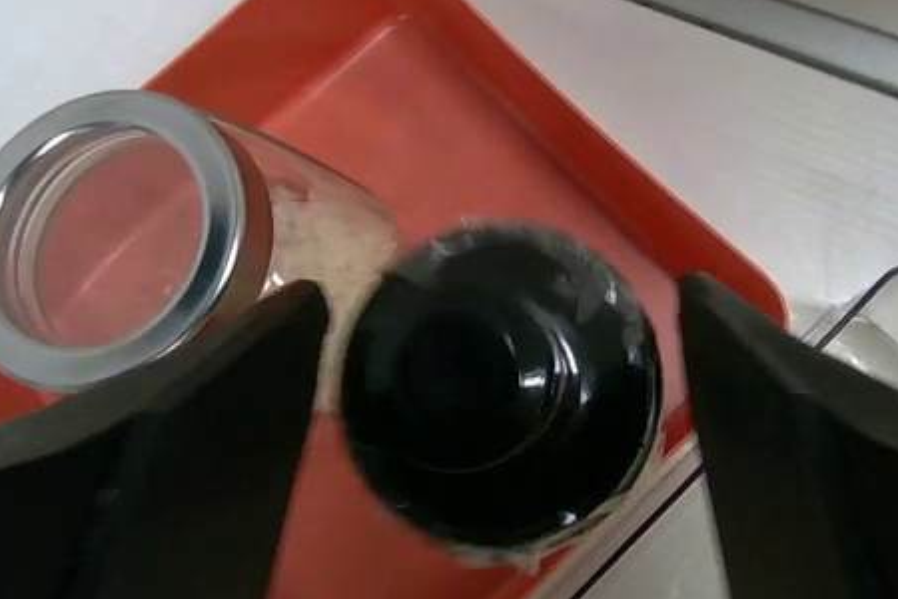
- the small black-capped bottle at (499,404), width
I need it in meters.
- 0.058 metres
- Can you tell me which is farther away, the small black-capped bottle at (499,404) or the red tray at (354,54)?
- the red tray
